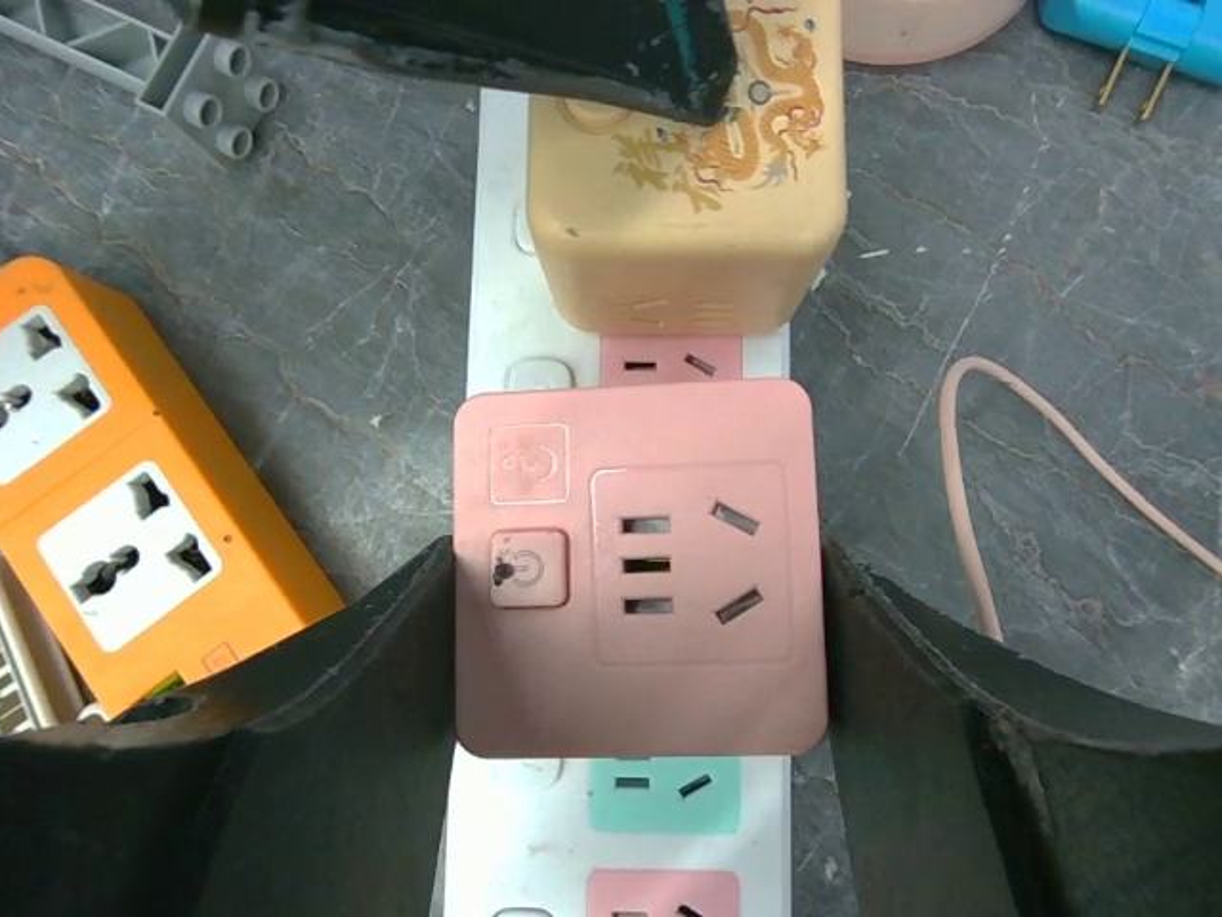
If the gripper picked up the pink socket block at x=642, y=482, would it bring it closer to the camera or farther from the camera to place it at the plug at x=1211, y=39?
farther
Is the pink socket block at x=642, y=482 too wide to be grasped by fingers that can open only to 1 inch? Return a boolean.
true
If the pink socket block at x=642, y=482 were picked up and set down at the grey block at x=193, y=77, which way would it have moved across the image: left or right?
left
To reach the plug in this image, which way should the long white power strip at x=541, y=831 go vertically?
up
